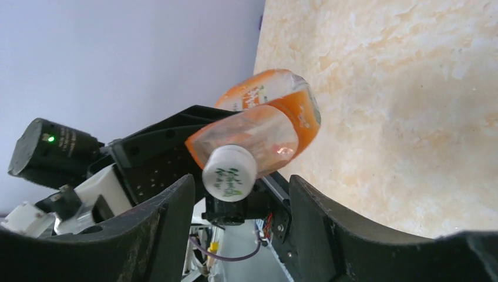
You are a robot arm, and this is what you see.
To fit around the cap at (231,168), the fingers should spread 30 millimeters.
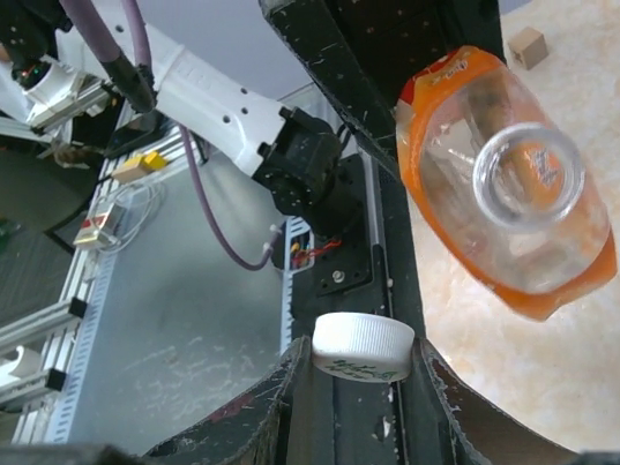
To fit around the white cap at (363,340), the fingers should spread 27 millimeters.
